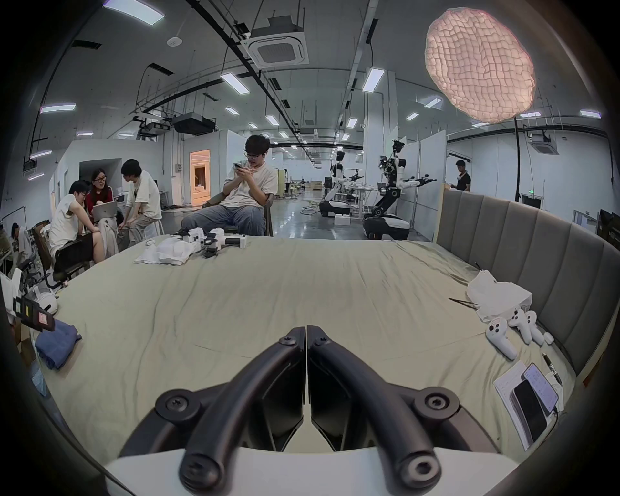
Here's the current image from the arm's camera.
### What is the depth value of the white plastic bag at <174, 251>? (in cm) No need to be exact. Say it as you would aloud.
Sixty-seven centimetres

